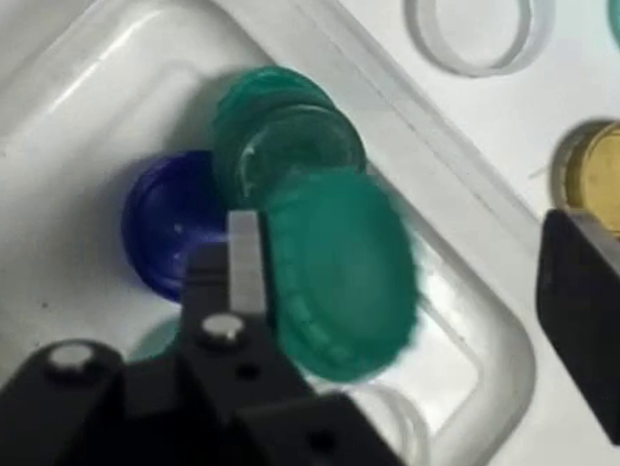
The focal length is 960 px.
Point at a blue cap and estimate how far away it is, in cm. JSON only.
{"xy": [176, 214], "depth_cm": 24.5}
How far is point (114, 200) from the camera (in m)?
0.258
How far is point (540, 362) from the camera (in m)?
0.288
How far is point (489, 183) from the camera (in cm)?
28.6
